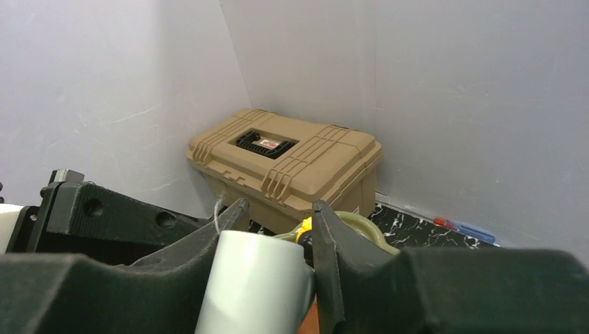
How far from the camera would you say the surface at (571, 145) is?
Approximately 45.2 cm

What depth does the camera see the surface at (248, 179) at?
Approximately 61.4 cm

Depth-wise, which is further back, the surface at (14, 218) or the surface at (192, 120)?
The surface at (192, 120)

Figure out whether the surface at (80, 151) or the surface at (25, 74) is nearer the camera.
The surface at (25, 74)

distance from the surface at (192, 120) to the surface at (263, 213)?
Approximately 31.8 cm

Estimate the camera's range to the surface at (263, 213).
Approximately 67.9 cm

Please give distance of the surface at (14, 218) from the surface at (248, 179).
Approximately 49.3 cm

